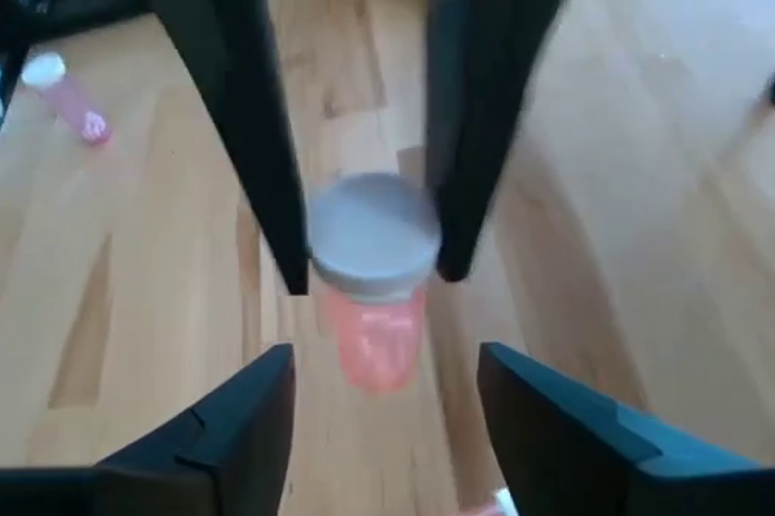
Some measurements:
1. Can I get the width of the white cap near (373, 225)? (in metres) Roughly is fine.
approximately 0.02 metres
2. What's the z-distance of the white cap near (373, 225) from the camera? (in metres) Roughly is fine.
approximately 0.08 metres
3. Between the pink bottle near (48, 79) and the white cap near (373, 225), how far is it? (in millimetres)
approximately 330 millimetres
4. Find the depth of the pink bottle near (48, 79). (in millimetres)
approximately 319 millimetres
